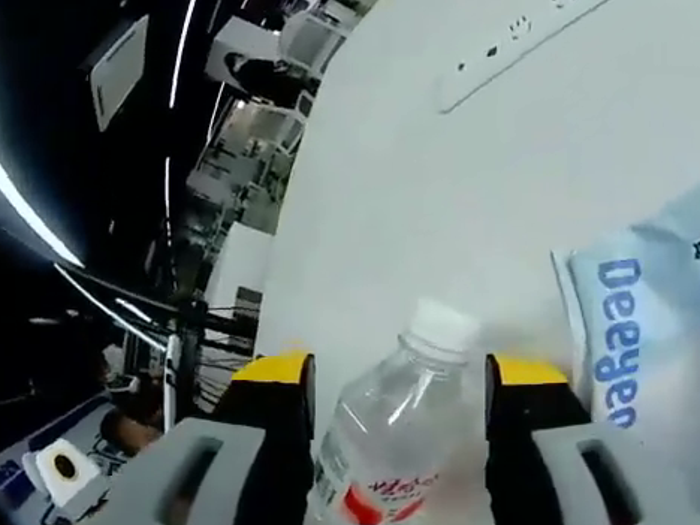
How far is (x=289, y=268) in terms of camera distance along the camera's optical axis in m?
0.463

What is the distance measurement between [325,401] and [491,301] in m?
0.187

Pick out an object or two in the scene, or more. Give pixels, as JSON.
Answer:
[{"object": "bottle", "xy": [398, 443]}]

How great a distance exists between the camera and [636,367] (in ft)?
0.210

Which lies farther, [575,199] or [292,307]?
[292,307]

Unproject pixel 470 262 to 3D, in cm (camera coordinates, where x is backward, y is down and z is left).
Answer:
(-16.2, 0.1, -6.4)

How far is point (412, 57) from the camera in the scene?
0.299 metres

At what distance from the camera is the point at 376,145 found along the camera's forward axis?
1.022 feet

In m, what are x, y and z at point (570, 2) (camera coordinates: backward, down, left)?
(-0.112, -0.165, -0.139)

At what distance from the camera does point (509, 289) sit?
0.444 ft

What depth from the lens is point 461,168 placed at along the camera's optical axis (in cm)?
18.7

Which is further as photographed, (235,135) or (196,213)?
(196,213)

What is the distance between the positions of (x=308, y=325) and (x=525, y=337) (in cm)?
25.5

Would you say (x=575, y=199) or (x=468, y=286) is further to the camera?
(x=468, y=286)

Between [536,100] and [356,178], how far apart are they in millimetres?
218

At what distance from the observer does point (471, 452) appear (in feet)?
0.414

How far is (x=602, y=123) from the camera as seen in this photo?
3.91 inches

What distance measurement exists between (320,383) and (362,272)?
11.5 cm
